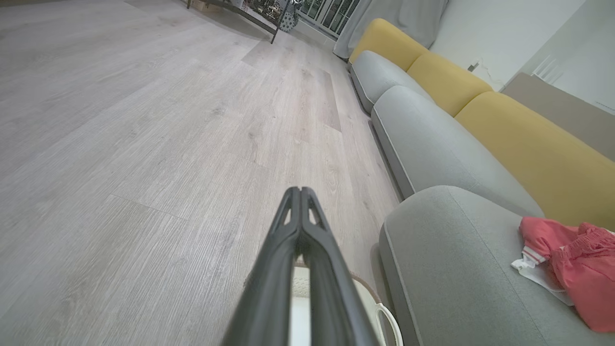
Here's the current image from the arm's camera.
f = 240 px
distance the long sofa at (432, 143) to point (176, 100) (metres) = 1.11
proximity winner point (176, 100) vs the long sofa at (432, 143) = point (176, 100)
camera proximity the pale wood-look plank floor at (143, 143) vs point (458, 264) = point (458, 264)
farther from viewpoint point (410, 135) vs point (93, 94) = point (410, 135)
distance camera to point (374, 259) (metres) = 0.78
Euclidean the pale wood-look plank floor at (143, 143)–point (317, 185) (metres) = 0.59
direct distance point (458, 264)–point (410, 135) (metres) = 0.87
3D distance between point (374, 259) and point (450, 30) (metres) = 3.13
